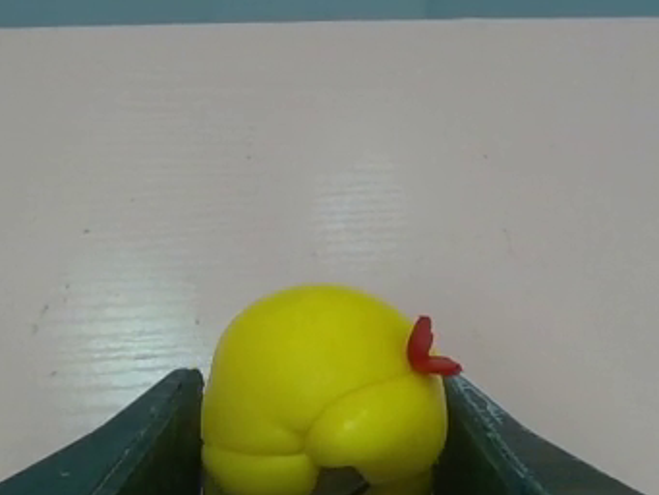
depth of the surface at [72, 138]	196 millimetres.
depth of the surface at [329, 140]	202 millimetres.
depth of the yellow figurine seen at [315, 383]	98 millimetres.
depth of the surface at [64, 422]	147 millimetres.
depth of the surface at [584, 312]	172 millimetres.
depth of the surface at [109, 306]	164 millimetres.
